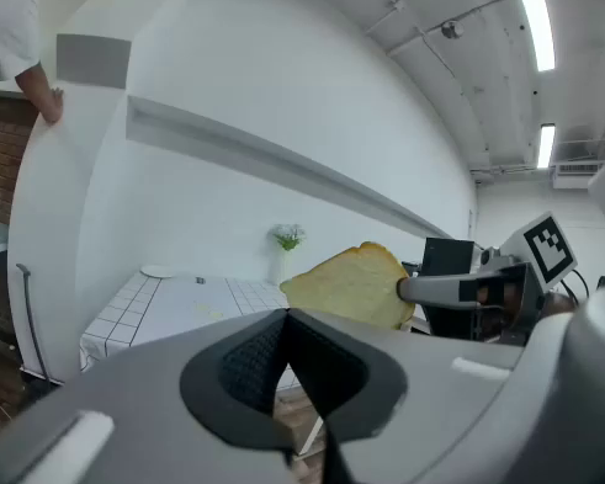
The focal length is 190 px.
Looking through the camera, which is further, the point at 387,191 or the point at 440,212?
the point at 440,212

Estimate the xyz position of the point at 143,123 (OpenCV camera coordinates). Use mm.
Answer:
(-766, -556, 608)

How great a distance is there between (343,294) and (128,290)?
0.672 m

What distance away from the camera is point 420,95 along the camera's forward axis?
5.331ft

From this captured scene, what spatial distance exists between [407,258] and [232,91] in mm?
2107

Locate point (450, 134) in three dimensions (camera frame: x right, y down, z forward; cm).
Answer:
(232.3, -158.5, 218.3)

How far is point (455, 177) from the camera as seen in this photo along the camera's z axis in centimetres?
227.9

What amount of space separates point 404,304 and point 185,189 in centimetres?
95.1

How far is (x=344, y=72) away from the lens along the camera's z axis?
0.995 metres

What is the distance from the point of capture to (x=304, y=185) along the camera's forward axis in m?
1.122

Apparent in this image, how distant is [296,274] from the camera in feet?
3.833

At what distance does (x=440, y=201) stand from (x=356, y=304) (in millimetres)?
2440

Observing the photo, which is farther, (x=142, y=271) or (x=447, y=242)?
(x=447, y=242)

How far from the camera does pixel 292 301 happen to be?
229 millimetres

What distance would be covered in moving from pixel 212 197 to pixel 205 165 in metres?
0.168

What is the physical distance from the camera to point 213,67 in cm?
59.7

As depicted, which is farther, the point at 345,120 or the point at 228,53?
the point at 345,120

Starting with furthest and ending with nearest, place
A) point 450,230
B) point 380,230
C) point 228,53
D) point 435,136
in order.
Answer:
1. point 450,230
2. point 435,136
3. point 380,230
4. point 228,53

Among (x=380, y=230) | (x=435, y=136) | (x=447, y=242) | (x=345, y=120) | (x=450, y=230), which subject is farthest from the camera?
(x=450, y=230)

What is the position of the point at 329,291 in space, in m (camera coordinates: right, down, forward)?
(0.032, 0.058, 0.217)

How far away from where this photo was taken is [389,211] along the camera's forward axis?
5.352 feet

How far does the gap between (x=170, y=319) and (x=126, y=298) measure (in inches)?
6.47

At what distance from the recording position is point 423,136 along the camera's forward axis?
163.6 cm
